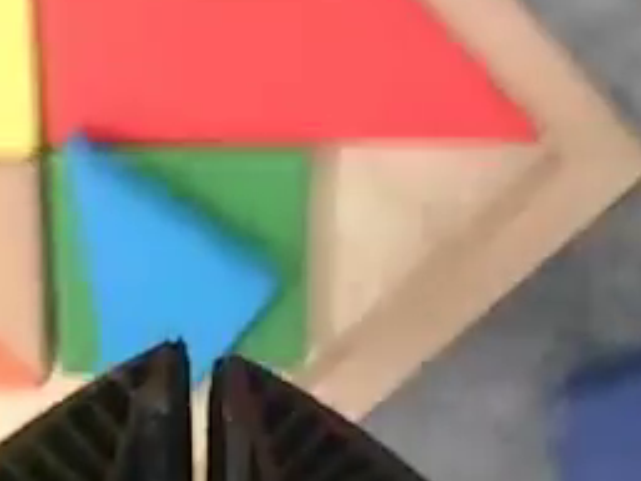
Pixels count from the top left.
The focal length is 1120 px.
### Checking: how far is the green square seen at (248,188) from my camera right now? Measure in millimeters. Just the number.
157

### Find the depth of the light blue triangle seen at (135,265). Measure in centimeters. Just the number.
15.7

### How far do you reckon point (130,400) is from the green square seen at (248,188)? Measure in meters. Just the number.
0.049

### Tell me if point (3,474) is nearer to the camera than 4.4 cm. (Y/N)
N

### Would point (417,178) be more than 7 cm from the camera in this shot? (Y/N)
Y

